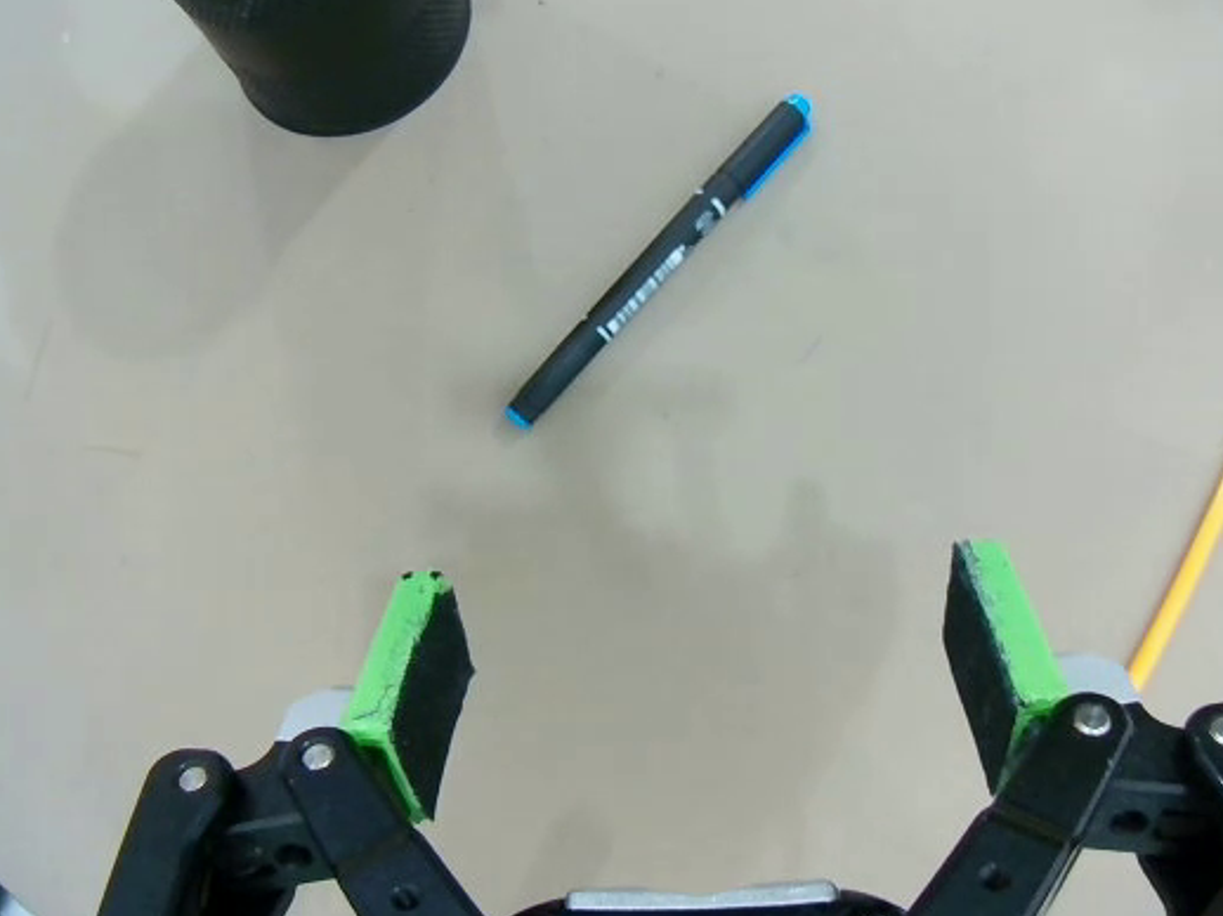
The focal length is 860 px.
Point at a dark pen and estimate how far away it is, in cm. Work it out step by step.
Location: (659, 265)
Edges: (512, 423), (809, 102)
Size in pixels = √((809 - 512)² + (423 - 102)²) = 437 px
Real size ≈ 13.2 cm
Depth = focal length × real size / size in pixels = 860 × 13.2 / 437 = 26.0 cm
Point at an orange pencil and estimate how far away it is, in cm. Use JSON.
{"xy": [1198, 541], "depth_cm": 26.7}
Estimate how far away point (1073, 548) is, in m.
0.264
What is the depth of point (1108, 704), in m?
0.088
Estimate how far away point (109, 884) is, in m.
0.064
